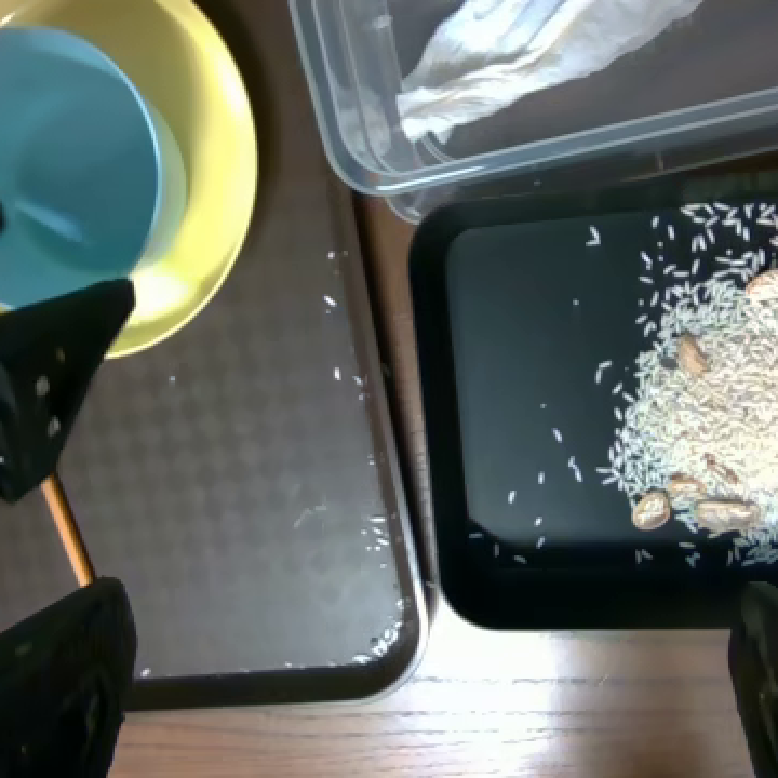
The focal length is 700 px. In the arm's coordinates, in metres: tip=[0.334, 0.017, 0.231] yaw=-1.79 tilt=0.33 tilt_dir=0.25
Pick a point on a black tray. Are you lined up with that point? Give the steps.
Black tray: pixel (513, 344)
Going straight down, the gripper lands at: (505, 390)
Gap right in the picture ≈ 0.003 m
Gap up in the picture ≈ 0.021 m
Picture right, in the arm's axes = (cos(yaw), sin(yaw)) = (cos(-1.79), sin(-1.79)) = (-0.217, -0.976)
Picture up, in the arm's axes = (-sin(yaw), cos(yaw)) = (0.976, -0.217)
Move = gap right * picture right + gap up * picture up = 0.003 * (-0.217, -0.976) + 0.021 * (0.976, -0.217) = (0.020, -0.007) m
New position = tip + move = (0.334, 0.017) + (0.020, -0.007) = (0.354, 0.010) m
Distance to move = sqrt(0.020^2 + (-0.007)^2) = 0.021 m
Lined up (within 0.02 m)? 0.021 >= 0.02, so no
